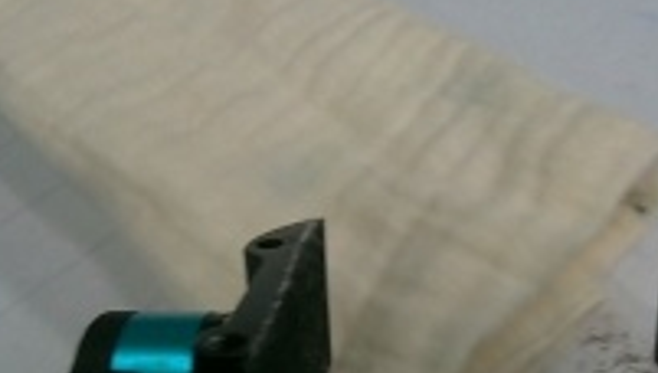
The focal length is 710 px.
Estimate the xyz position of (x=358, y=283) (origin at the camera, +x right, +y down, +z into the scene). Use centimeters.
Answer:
(0.5, 1.4, 10.4)

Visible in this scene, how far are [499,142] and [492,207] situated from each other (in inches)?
0.60

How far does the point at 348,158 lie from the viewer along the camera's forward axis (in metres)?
0.121

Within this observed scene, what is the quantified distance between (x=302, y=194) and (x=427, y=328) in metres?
0.032

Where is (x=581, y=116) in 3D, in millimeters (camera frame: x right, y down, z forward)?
(42, -12, 117)

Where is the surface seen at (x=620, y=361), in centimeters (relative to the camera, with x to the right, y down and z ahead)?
(5.4, 3.3, 12.5)

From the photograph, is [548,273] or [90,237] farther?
[90,237]

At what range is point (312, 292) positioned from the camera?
0.296 feet

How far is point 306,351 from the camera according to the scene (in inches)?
3.34

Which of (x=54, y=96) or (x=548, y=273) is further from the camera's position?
(x=54, y=96)

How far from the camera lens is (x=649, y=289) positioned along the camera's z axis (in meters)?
0.134

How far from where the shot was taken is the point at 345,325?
0.325 ft

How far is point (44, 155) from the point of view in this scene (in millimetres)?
168

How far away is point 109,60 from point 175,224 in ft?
0.149

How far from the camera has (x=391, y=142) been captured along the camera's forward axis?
12.2 cm

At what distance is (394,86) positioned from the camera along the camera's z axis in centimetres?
13.1

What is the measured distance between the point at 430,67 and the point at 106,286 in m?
0.076

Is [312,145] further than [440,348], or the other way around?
[312,145]

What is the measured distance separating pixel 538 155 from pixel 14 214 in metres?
0.110

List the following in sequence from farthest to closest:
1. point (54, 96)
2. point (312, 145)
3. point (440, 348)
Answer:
1. point (54, 96)
2. point (312, 145)
3. point (440, 348)

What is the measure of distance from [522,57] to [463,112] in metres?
0.064

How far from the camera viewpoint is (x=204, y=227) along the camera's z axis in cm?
11.6

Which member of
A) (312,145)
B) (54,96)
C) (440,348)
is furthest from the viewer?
(54,96)
